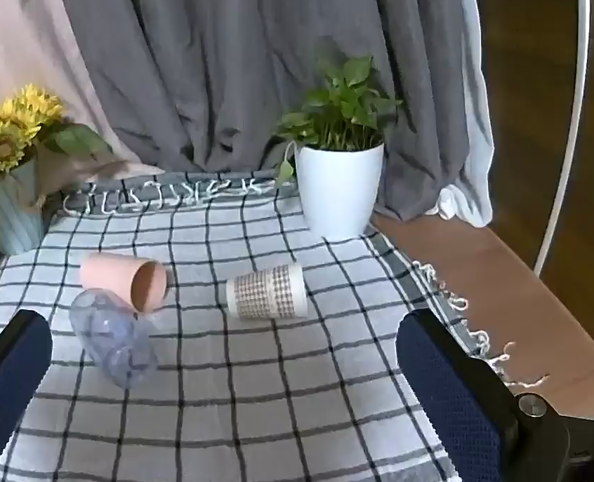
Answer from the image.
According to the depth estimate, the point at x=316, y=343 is 50.6 centimeters from the camera.
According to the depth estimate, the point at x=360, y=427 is 40.4 centimeters from the camera.
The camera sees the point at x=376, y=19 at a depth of 61.7 centimeters.
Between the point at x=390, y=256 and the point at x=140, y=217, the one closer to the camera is the point at x=390, y=256.
